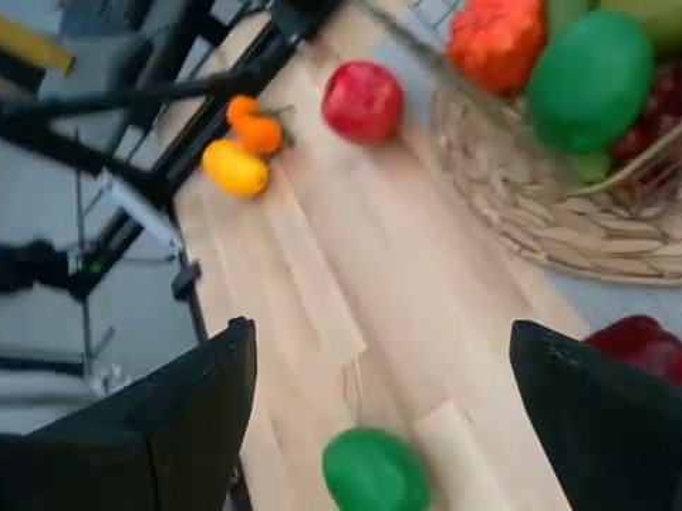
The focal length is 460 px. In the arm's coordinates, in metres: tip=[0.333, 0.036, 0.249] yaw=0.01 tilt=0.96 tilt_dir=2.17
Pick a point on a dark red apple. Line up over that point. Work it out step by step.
Dark red apple: pixel (365, 94)
Spot straight below the gripper: (612, 405)
Error right in the picture ≈ -0.136 m
Error up in the picture ≈ 0.278 m
Picture right, in the arm's axes = (cos(yaw), sin(yaw)) = (cos(0.01), sin(0.01)) = (1.000, 0.010)
Picture up, in the arm's axes = (-sin(yaw), cos(yaw)) = (-0.010, 1.000)
Move = error right * picture right + error up * picture up = -0.136 * (1.000, 0.010) + 0.278 * (-0.010, 1.000) = (-0.139, 0.277) m
Target = tip + move = (0.333, 0.036) + (-0.139, 0.277) = (0.194, 0.313) m
Distance to move = sqrt((-0.139)^2 + 0.277^2) = 0.310 m
Lined up before moving (within 0.02 m)? 0.310 >= 0.02, so no
